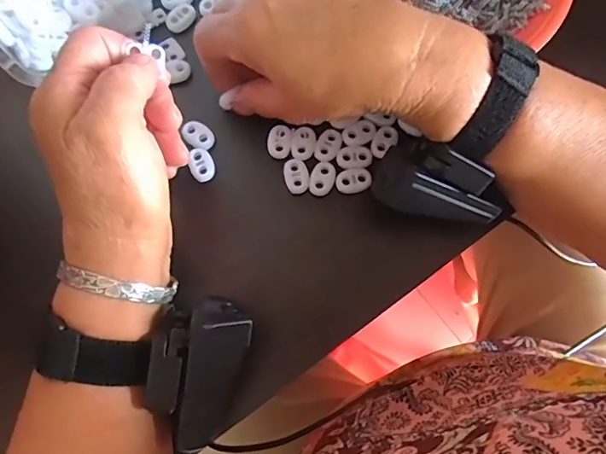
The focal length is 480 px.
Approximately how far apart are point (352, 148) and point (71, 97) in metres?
0.166

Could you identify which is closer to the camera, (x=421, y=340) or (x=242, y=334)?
(x=242, y=334)

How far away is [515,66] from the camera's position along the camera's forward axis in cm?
23.2

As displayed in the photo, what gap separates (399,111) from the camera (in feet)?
0.790

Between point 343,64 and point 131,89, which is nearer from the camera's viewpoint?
point 131,89

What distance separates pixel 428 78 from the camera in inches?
8.97

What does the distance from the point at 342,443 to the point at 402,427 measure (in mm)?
42

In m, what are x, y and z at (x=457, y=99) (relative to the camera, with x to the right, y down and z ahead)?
(0.075, -0.062, 0.231)

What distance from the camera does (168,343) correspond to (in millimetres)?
214

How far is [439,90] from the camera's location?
0.230 m

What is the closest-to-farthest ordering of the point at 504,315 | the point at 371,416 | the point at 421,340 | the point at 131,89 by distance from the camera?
the point at 131,89 < the point at 371,416 < the point at 504,315 < the point at 421,340

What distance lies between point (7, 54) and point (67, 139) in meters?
0.127

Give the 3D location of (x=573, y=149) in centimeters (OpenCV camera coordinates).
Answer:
(13.6, -3.9, 24.0)

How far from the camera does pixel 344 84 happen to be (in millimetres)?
233

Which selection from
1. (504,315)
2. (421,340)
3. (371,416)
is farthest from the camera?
(421,340)

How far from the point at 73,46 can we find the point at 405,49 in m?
0.153

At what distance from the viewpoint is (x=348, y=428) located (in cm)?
32.4

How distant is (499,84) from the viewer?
232 mm

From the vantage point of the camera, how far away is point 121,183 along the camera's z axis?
0.199 metres

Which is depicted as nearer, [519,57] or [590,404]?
[590,404]

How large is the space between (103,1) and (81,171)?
164mm

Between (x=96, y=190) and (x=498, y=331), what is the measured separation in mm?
384

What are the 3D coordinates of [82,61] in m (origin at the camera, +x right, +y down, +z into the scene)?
(-0.100, -0.076, 0.217)
